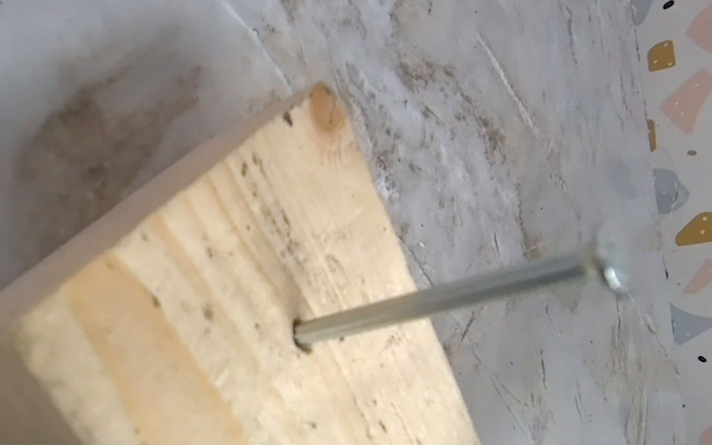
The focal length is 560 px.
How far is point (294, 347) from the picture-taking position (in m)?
0.093

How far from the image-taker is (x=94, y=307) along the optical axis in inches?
2.57

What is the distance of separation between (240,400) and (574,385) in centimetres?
27.2

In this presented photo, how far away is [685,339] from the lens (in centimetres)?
58.1

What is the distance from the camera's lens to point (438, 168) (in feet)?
0.759

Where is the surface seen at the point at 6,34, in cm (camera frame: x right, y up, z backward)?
(-6.5, 3.2, -10.2)

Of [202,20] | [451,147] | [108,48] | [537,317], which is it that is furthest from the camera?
[537,317]

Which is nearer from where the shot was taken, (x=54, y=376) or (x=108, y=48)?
(x=54, y=376)

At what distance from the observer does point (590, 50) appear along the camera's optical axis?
16.26 inches

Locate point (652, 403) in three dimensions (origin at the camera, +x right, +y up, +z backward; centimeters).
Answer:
(20.5, -12.5, -43.5)

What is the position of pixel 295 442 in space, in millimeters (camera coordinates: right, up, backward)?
(-10, -34, -89)

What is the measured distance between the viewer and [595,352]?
348mm

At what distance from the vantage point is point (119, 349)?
0.219ft

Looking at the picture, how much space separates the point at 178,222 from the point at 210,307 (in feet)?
0.040

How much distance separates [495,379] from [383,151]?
0.342 ft

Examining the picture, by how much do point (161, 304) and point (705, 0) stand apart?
59.6cm

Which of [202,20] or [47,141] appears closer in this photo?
[47,141]

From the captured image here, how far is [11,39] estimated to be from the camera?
103mm

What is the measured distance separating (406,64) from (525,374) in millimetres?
138

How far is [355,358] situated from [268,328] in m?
0.023

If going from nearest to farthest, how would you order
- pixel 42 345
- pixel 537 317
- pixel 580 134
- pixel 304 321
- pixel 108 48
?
pixel 42 345 → pixel 304 321 → pixel 108 48 → pixel 537 317 → pixel 580 134

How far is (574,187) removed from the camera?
0.355m

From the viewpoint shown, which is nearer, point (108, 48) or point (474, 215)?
point (108, 48)
